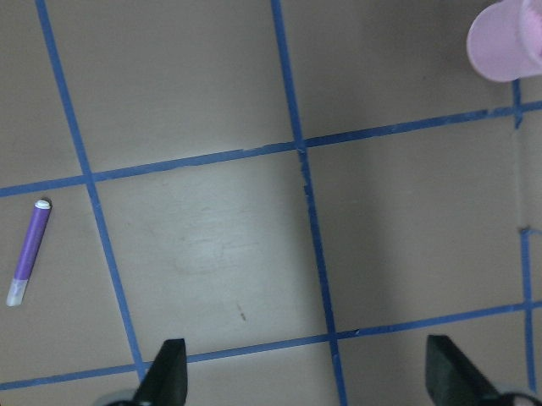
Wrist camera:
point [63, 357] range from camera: 44.9 centimeters.
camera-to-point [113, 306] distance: 43.4 centimeters.
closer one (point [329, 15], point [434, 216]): Point [329, 15].
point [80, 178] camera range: 39.4 centimeters.
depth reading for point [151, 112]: 38.0 centimeters.
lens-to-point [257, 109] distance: 38.3 centimeters.
